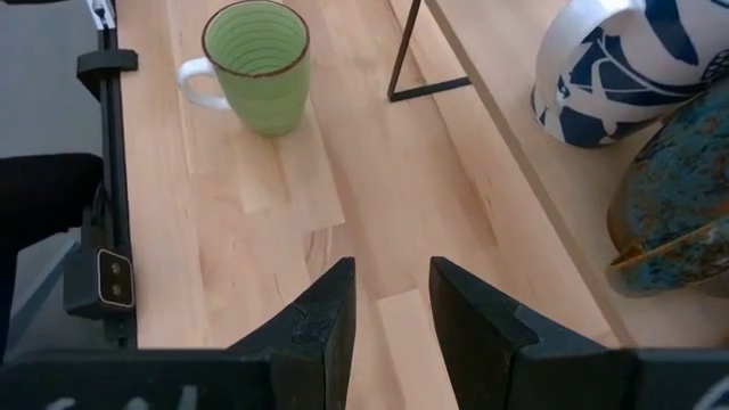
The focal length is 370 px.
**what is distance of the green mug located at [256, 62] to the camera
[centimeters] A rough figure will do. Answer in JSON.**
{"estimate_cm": 36}

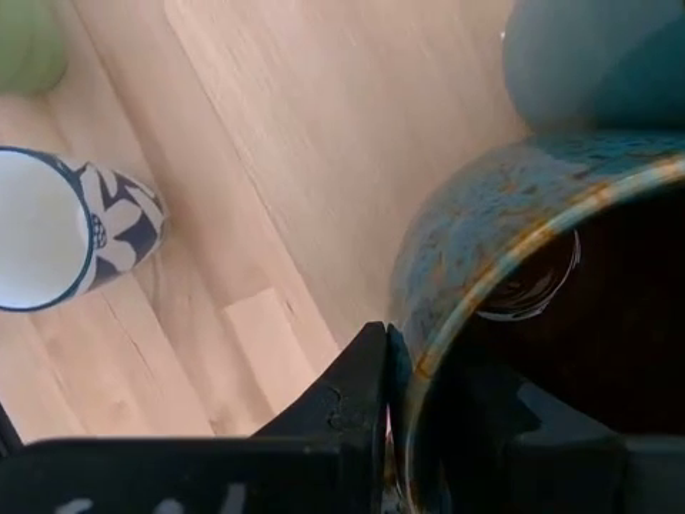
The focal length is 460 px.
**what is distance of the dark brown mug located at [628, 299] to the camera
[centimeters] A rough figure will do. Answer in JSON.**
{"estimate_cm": 15}

